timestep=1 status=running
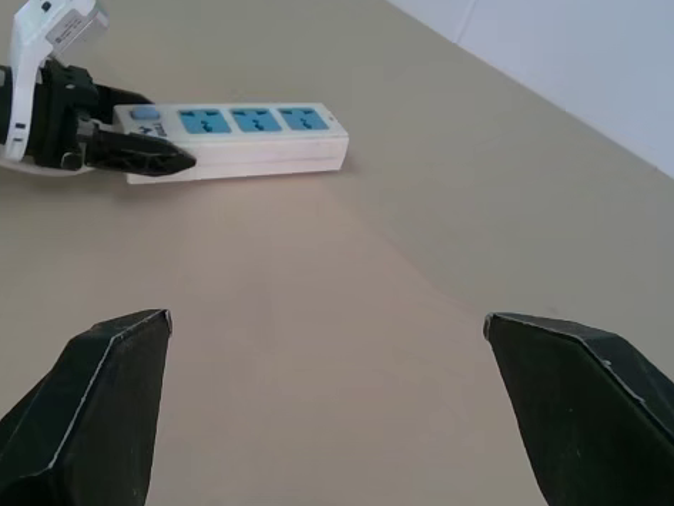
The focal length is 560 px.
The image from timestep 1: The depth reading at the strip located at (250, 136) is 16 inches.
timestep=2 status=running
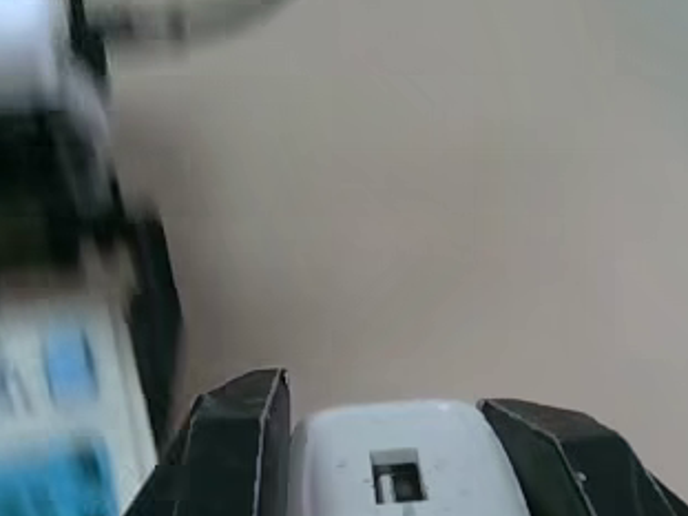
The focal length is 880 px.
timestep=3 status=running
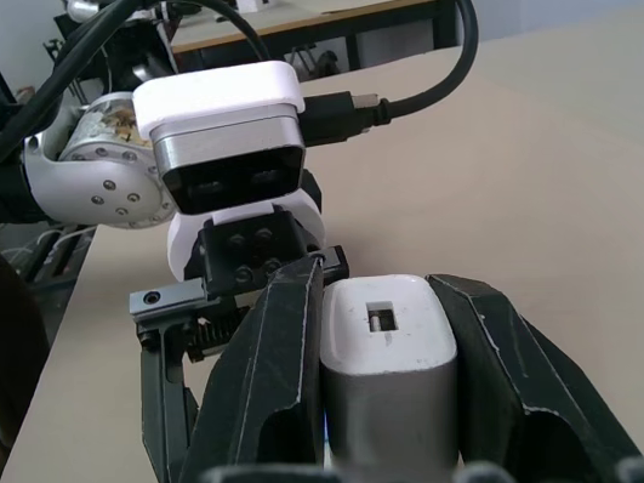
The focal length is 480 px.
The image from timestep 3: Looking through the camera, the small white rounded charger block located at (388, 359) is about 3 inches away.
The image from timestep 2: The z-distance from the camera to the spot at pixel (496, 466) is 3 inches.
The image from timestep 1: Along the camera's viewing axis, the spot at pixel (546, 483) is 3 inches out.
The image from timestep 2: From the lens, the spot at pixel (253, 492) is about 3 inches away.
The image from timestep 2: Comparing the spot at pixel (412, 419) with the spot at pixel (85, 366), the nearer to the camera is the spot at pixel (412, 419).
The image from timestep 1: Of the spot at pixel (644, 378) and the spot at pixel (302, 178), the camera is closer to the spot at pixel (644, 378).
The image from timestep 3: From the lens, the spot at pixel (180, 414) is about 5 inches away.
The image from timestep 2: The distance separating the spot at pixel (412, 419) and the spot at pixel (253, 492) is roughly 1 inch.
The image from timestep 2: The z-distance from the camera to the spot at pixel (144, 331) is 10 inches.
